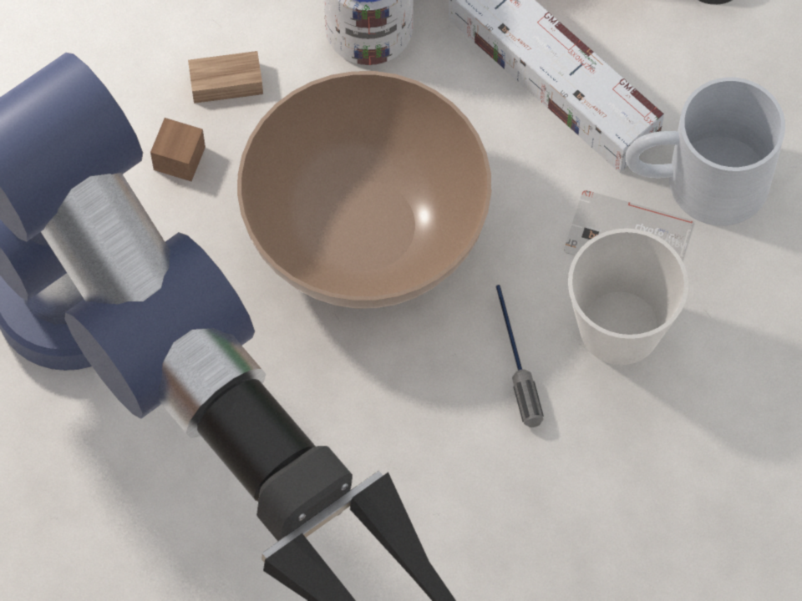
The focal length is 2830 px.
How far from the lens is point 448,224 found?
6.872 ft

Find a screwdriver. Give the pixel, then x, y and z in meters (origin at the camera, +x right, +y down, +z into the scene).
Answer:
(522, 380), at (0.088, 0.058, 2.047)

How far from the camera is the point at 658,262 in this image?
6.682 ft

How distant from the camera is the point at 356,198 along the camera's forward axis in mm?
2117

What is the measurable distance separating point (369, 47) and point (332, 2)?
0.056 m

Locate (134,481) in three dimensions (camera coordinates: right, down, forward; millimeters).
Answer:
(-191, 130, 2033)

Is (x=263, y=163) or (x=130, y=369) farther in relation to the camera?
(x=263, y=163)

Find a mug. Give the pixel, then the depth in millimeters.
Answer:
(719, 151), 2132 millimeters

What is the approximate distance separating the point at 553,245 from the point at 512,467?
0.584 feet

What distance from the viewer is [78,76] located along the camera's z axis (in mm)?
1770

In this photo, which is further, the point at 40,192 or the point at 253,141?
the point at 253,141

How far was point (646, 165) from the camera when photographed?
2096 mm

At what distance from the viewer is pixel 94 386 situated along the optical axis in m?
2.062

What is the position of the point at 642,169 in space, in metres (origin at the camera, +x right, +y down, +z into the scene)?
(0.178, -0.097, 2.093)

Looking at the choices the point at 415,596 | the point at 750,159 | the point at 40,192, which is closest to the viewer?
the point at 40,192

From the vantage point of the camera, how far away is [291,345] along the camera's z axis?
81.68 inches

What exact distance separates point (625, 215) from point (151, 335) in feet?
1.537

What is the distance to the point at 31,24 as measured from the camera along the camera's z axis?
218.0 centimetres

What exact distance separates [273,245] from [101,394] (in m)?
0.166
